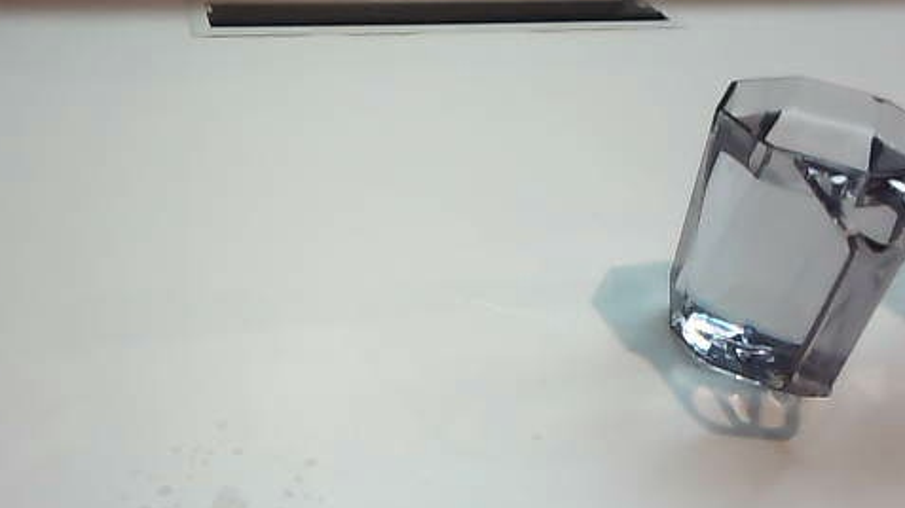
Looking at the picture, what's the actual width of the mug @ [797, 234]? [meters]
around 0.076 m
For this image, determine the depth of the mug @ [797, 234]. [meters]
around 0.298 m
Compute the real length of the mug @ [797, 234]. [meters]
around 0.121 m
